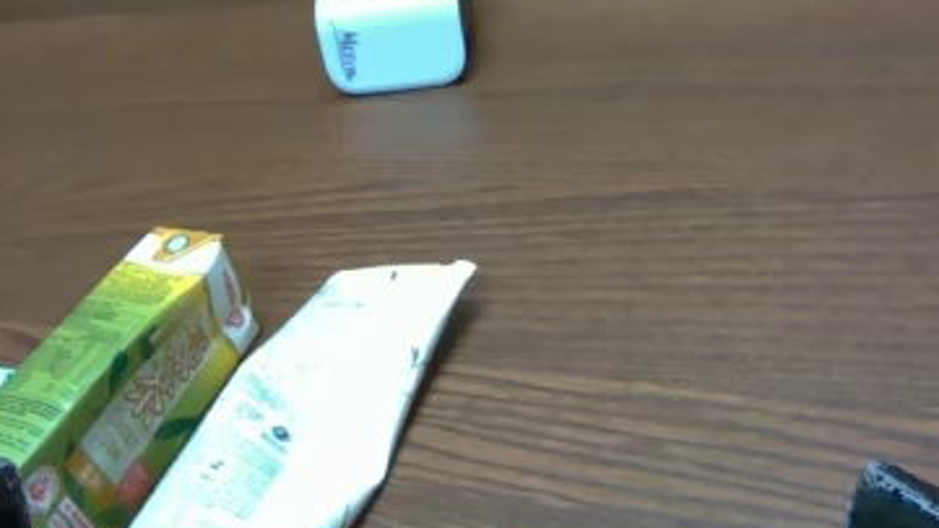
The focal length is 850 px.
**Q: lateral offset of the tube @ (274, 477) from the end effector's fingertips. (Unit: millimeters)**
My estimate is 52mm to the left.

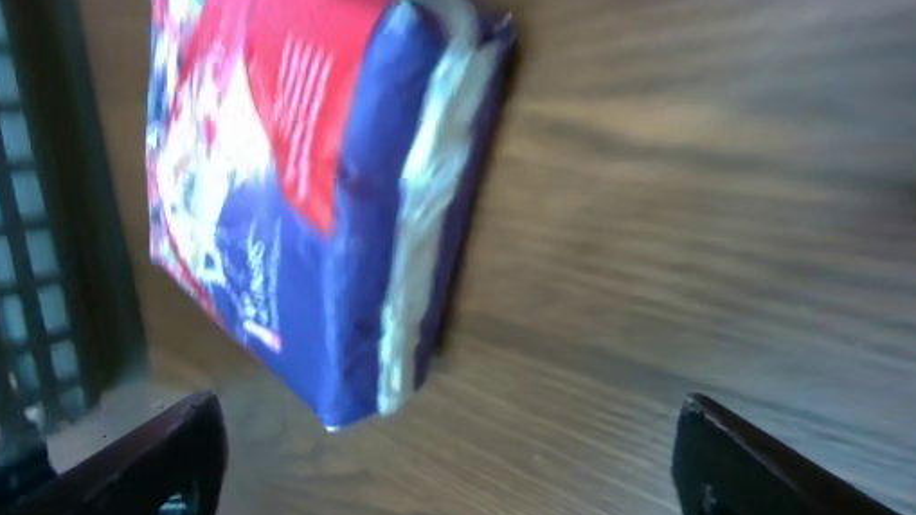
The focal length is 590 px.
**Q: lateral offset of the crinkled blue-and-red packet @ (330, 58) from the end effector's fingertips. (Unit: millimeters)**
My estimate is 29mm to the left.

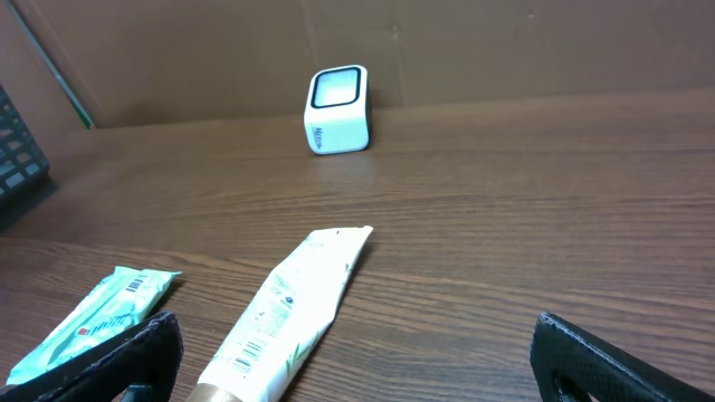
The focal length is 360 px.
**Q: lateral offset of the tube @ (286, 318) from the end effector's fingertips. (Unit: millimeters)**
My estimate is 52mm to the left.

